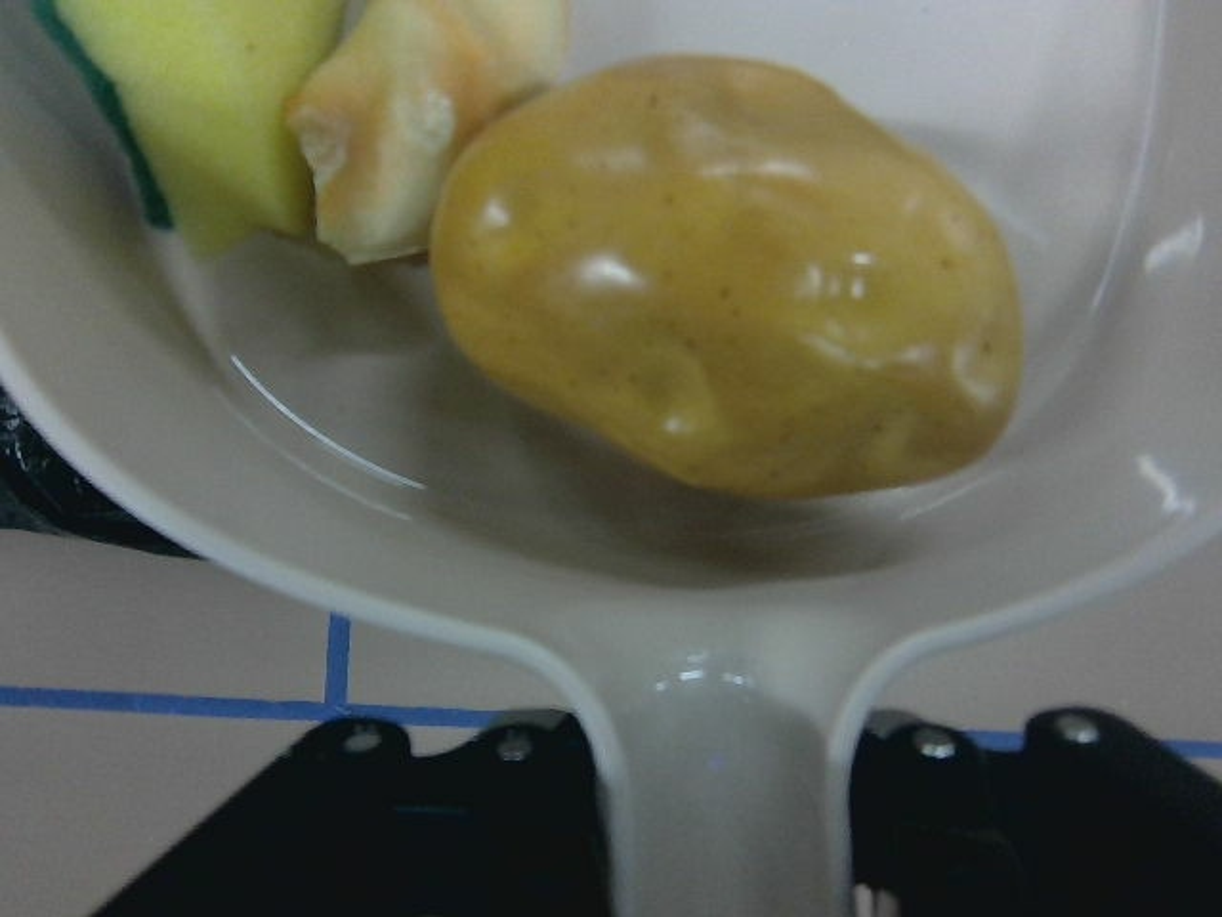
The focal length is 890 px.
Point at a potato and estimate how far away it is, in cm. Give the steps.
Position in the image: (694, 258)
Edges: (477, 140), (1007, 415)
Size in pixels = sqrt((1007 - 477)^2 + (415 - 140)^2) = 597 px
Real size ≈ 10.0 cm
Distance from the camera = focal length * real size / size in pixels = 890 * 10.0 / 597 = 14.9 cm
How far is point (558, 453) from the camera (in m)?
0.183
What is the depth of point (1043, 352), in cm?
18.9
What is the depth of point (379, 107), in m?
0.154
